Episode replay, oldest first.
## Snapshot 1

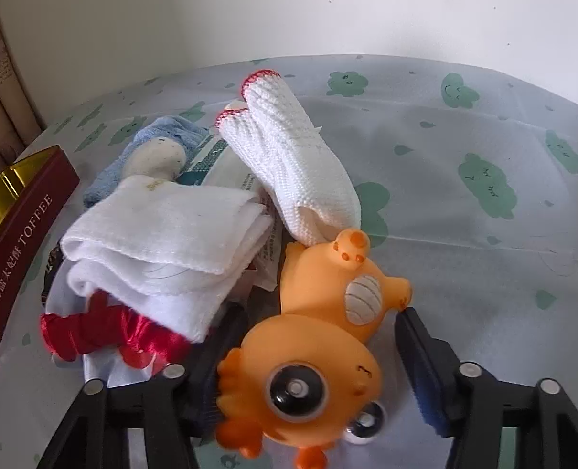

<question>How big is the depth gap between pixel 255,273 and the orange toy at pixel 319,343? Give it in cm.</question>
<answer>3.7</answer>
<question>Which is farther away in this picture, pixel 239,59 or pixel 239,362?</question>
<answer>pixel 239,59</answer>
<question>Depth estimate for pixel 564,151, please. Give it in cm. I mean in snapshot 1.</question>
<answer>17.8</answer>
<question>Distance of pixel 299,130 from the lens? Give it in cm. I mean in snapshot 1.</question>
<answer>11.4</answer>
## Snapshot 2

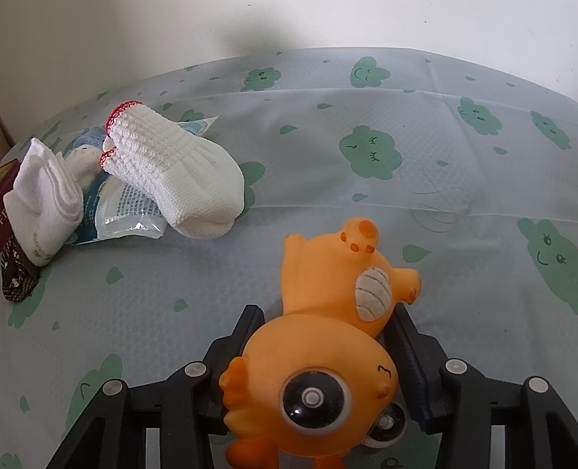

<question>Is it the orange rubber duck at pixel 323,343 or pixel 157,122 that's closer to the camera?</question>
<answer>orange rubber duck at pixel 323,343</answer>
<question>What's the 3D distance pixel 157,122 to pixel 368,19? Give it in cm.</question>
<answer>31.0</answer>
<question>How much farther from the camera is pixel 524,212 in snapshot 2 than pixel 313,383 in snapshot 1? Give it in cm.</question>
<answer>6.5</answer>
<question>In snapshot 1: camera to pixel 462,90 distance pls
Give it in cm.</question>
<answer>25.3</answer>
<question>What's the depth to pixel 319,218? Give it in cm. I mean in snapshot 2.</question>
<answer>16.2</answer>
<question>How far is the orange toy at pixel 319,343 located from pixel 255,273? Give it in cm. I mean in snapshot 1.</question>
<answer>4.6</answer>
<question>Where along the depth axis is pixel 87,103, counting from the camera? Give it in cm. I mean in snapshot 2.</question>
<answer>44.2</answer>
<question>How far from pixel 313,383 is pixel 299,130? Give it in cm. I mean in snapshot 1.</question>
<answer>9.2</answer>
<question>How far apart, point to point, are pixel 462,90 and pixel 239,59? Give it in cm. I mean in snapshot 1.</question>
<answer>31.5</answer>
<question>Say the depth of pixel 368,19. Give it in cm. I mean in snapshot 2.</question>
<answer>29.0</answer>
